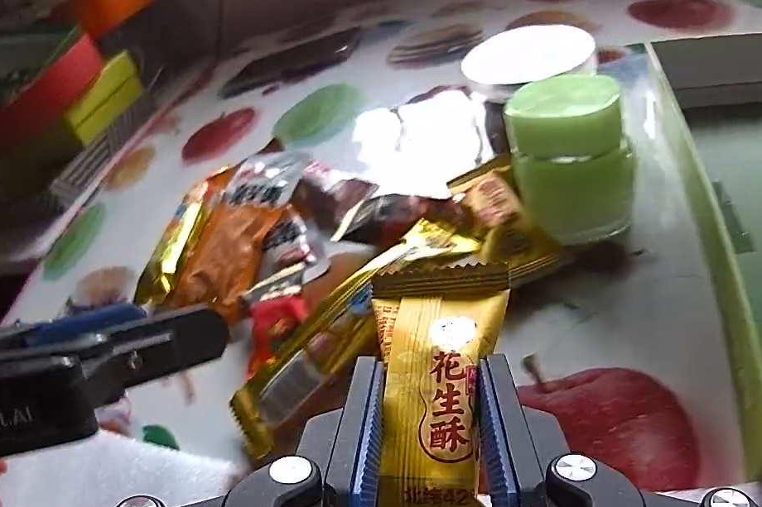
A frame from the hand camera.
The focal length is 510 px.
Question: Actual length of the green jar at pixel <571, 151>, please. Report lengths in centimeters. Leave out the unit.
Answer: 7.4

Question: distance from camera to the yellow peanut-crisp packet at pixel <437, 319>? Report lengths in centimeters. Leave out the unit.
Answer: 13.1

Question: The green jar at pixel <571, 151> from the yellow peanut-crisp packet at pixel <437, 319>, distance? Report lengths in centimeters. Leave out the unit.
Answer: 9.7

